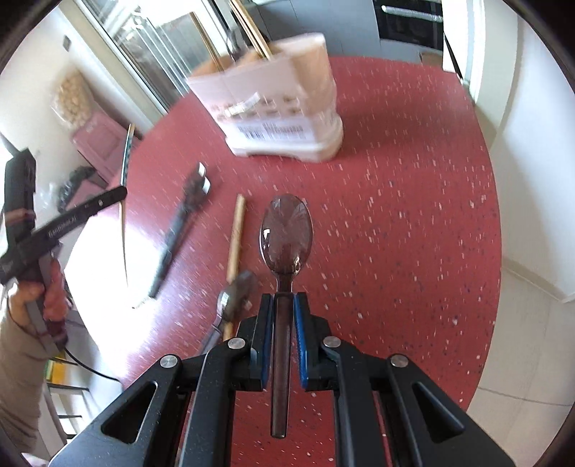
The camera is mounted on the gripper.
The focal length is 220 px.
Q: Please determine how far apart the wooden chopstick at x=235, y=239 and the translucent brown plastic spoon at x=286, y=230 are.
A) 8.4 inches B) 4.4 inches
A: B) 4.4 inches
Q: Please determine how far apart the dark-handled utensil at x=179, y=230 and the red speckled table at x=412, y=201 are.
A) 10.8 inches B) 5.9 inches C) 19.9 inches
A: A) 10.8 inches
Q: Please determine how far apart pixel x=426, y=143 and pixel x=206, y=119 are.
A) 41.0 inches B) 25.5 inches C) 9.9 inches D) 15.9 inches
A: D) 15.9 inches
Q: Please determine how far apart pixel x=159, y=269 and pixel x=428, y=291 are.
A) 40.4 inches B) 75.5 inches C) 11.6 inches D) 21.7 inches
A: C) 11.6 inches
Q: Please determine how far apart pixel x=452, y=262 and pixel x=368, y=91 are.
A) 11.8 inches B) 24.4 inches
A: A) 11.8 inches
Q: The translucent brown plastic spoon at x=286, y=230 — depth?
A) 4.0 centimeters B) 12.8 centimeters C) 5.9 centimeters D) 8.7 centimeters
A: B) 12.8 centimeters
